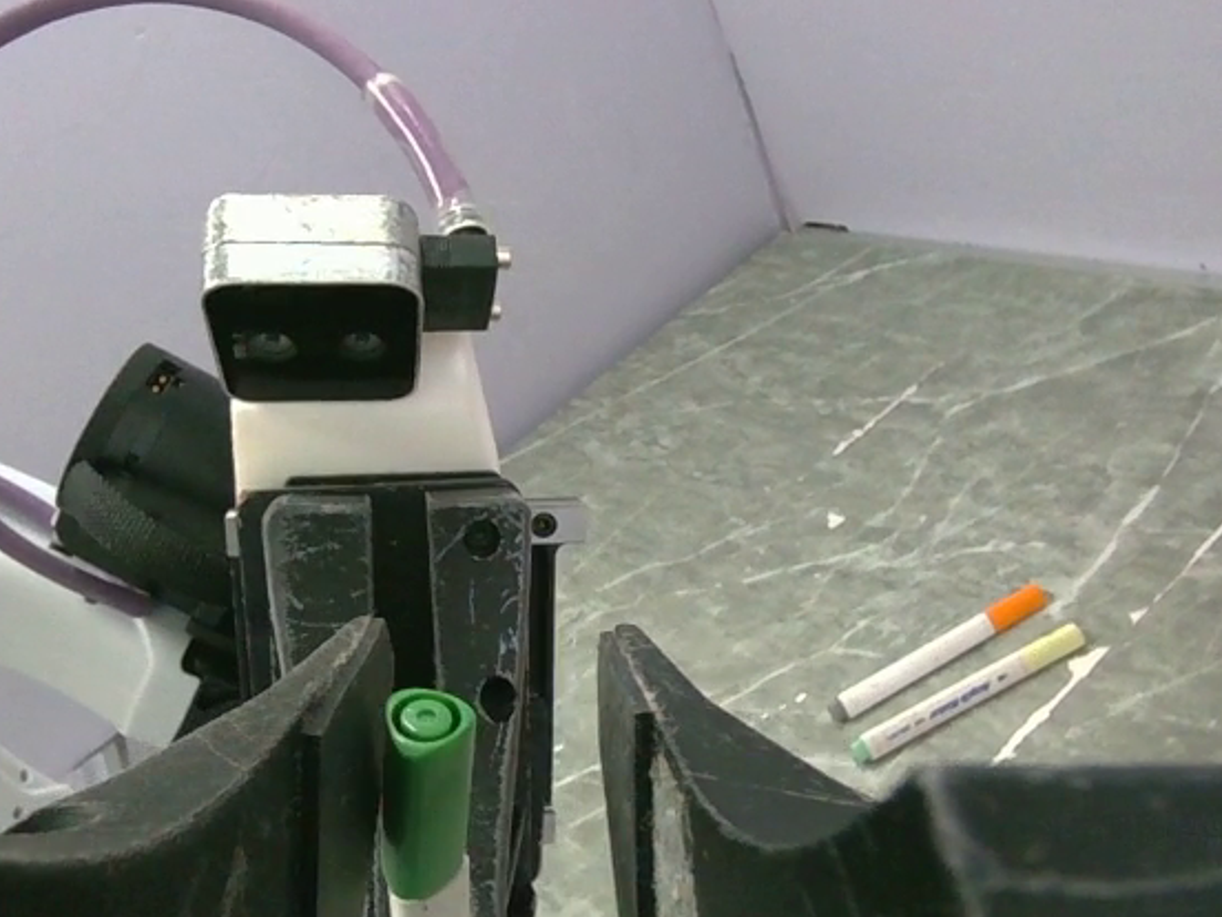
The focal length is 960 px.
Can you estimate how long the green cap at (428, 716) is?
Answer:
3 cm
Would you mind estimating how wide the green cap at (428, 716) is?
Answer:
1 cm
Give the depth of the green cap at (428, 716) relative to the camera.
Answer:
13 cm
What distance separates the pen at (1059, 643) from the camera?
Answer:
46 cm
